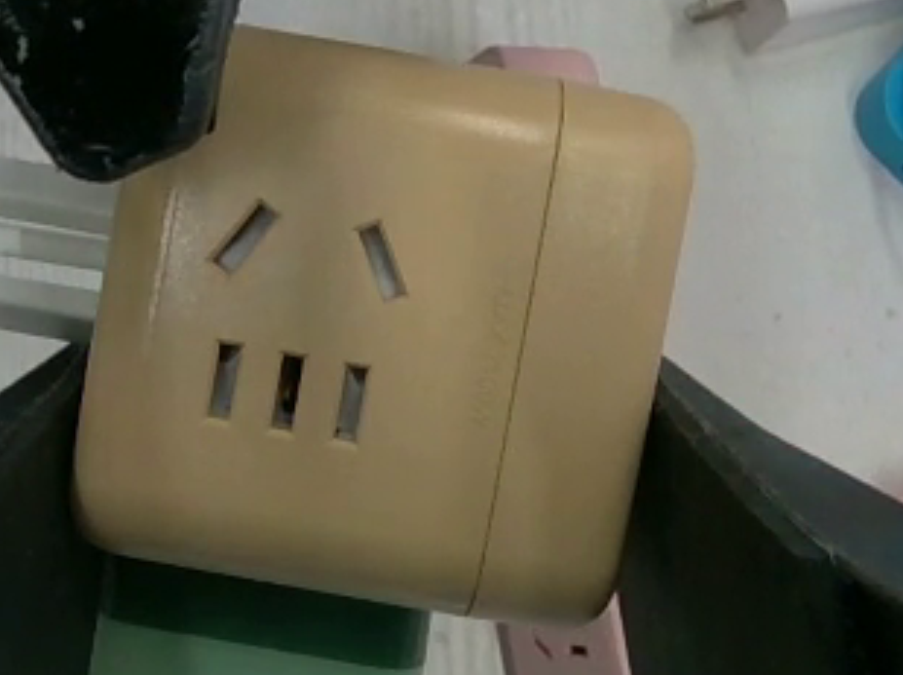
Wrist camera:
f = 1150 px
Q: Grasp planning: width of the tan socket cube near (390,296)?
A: 5.4 cm.
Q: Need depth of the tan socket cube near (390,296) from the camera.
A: 11.1 cm.
